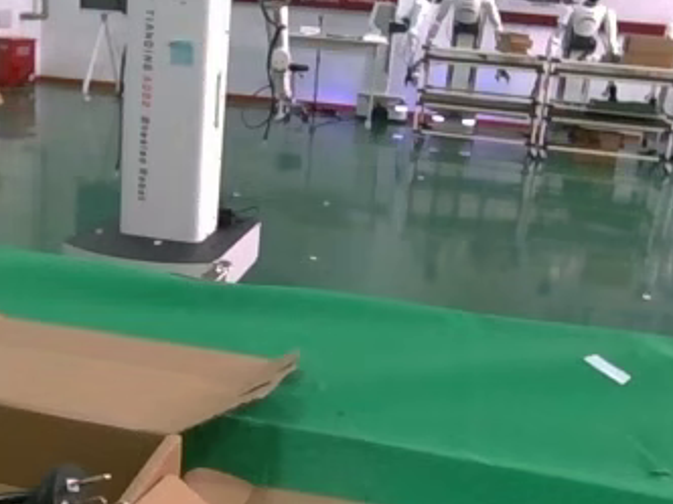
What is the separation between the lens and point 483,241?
3838 mm

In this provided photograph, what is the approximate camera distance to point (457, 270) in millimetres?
3434

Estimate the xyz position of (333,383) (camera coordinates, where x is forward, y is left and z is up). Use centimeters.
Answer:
(61.8, 0.3, -10.2)

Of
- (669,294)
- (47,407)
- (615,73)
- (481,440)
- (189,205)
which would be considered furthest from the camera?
(615,73)

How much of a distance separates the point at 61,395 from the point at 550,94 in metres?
5.679

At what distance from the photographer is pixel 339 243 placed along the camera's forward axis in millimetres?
3612

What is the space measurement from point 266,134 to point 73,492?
542.2 centimetres

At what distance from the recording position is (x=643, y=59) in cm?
561.3

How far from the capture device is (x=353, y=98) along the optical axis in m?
6.447

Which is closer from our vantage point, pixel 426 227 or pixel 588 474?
pixel 588 474

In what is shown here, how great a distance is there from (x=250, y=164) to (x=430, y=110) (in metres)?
1.813

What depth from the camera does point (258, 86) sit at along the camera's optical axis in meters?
6.219

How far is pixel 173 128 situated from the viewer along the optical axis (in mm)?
2545

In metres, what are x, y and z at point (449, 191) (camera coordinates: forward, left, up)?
(4.729, -0.660, 0.360)

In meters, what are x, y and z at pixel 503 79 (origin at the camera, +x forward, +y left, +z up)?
(5.967, -1.242, 1.286)

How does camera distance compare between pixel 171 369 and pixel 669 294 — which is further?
pixel 669 294

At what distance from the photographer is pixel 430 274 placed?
3352 millimetres

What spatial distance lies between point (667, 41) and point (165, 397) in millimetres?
5861

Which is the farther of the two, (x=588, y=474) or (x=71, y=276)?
(x=71, y=276)

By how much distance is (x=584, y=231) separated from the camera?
13.580 feet

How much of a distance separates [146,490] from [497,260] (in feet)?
10.861

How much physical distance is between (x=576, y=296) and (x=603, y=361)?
2665 mm

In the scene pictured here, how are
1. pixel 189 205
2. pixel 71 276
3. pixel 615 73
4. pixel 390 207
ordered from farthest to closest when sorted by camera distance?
pixel 615 73 → pixel 390 207 → pixel 189 205 → pixel 71 276
